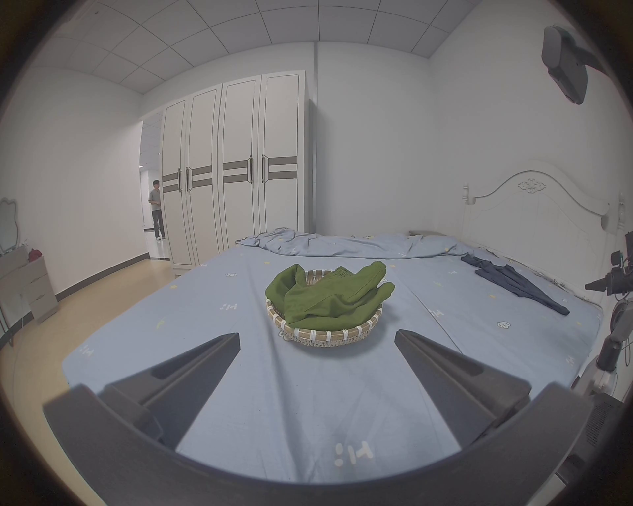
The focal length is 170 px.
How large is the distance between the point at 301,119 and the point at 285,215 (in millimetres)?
836

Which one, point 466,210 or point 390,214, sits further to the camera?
point 390,214

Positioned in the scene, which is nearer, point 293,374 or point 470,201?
point 293,374

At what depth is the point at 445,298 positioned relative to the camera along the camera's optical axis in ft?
1.573

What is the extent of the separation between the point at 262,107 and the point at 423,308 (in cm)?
176.9

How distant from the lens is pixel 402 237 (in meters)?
1.146

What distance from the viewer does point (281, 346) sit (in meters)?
0.324

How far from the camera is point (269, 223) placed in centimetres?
146.3

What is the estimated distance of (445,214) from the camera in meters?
1.669

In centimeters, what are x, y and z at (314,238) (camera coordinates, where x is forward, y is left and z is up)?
(112.7, 1.0, 10.0)

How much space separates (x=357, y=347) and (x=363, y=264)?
530 mm

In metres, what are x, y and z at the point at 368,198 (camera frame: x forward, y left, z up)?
(1.841, -0.590, 0.624)

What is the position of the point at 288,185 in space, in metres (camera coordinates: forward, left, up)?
(1.359, 0.230, 0.564)

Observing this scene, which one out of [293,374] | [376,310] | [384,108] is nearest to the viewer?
[293,374]

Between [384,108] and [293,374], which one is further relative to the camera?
[384,108]

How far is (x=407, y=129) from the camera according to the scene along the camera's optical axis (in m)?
1.565

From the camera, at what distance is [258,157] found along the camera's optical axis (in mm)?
1290

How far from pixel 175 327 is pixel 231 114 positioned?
1710 mm

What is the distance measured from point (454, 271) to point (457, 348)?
1.886ft

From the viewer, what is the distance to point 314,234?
1.216m

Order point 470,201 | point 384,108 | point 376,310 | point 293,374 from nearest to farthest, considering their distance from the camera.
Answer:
point 293,374 < point 376,310 < point 470,201 < point 384,108

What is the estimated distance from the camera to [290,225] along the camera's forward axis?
57.41 inches

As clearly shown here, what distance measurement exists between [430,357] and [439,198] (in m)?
2.326
